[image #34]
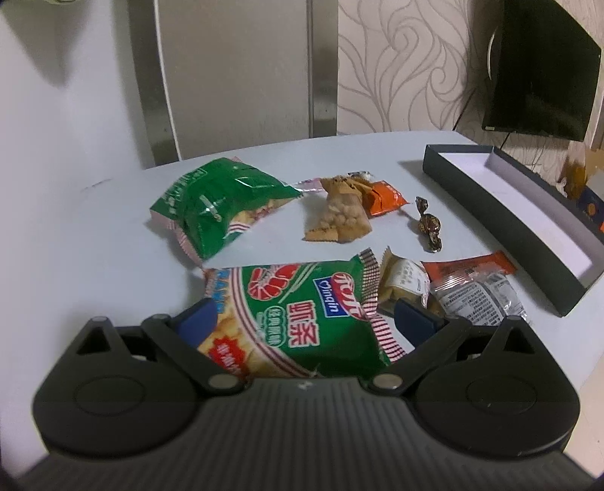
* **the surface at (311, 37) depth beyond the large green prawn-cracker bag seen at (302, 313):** 27 cm
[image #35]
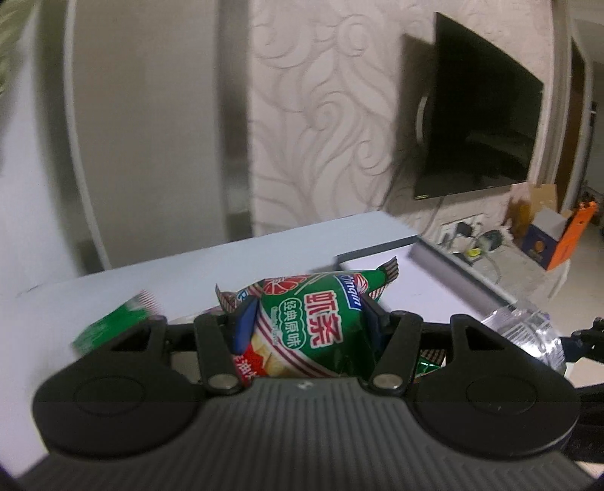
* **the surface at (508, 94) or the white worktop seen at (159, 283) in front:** The white worktop seen at (159, 283)
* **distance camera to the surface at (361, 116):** 64 cm
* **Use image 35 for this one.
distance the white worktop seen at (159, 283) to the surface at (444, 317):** 42 cm
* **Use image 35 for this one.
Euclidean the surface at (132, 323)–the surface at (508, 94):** 120 cm
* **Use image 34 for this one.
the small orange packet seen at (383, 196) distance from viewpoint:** 30 cm
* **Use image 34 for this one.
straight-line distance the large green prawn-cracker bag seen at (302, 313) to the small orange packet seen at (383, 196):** 19 cm
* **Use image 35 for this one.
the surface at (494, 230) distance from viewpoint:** 123 cm
